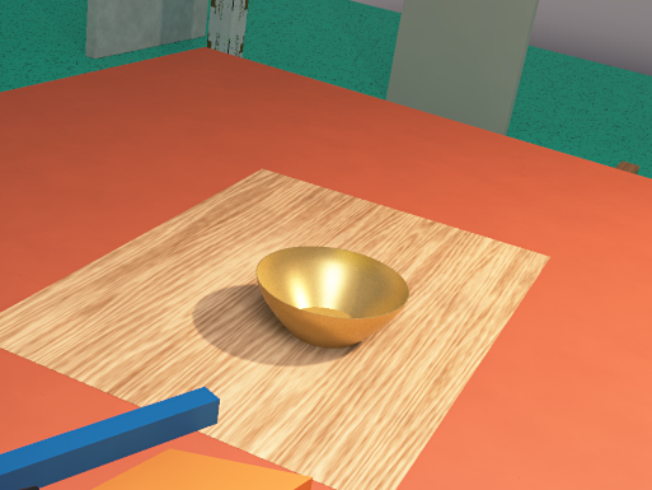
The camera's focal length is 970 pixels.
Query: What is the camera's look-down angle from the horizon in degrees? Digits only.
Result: 24
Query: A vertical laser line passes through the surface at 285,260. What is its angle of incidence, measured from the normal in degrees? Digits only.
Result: 65
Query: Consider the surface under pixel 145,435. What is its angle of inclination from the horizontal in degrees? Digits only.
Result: 90
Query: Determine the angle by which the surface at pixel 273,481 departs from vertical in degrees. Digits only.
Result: 67
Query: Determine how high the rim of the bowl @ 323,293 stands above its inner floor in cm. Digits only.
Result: 4.8
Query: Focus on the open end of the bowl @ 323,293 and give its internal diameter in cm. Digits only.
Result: 13.8
